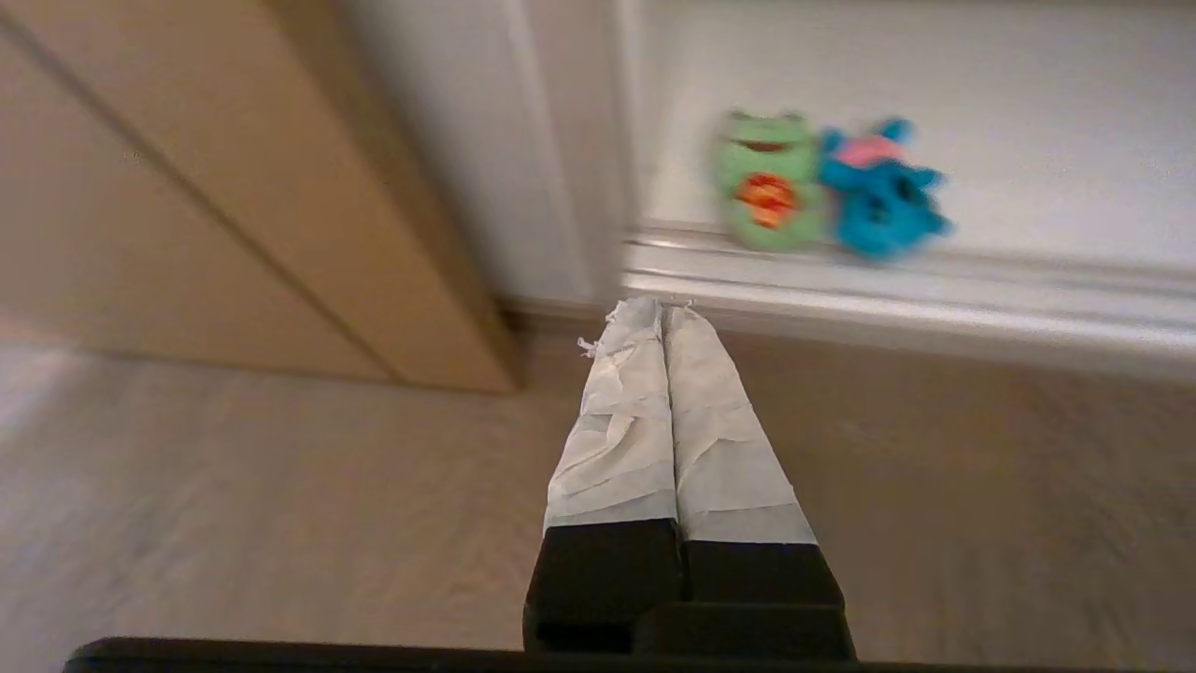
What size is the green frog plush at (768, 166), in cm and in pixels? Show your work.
Real size: about 16.6 cm
Edges: (760, 117), (782, 250)
Size in pixels = sqrt((782 - 760)^2 + (250 - 117)^2) = 135 px
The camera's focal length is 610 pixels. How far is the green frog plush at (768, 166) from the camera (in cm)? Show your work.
Distance = focal length * real size / size in pixels = 610 * 16.6 / 135 = 75.0 cm
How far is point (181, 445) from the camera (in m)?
0.83
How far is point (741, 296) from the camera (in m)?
0.74
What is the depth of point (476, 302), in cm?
58.6
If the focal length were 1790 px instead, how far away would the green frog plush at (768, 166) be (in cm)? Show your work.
Distance = focal length * real size / size in pixels = 1790 * 16.6 / 135 = 220.1 cm
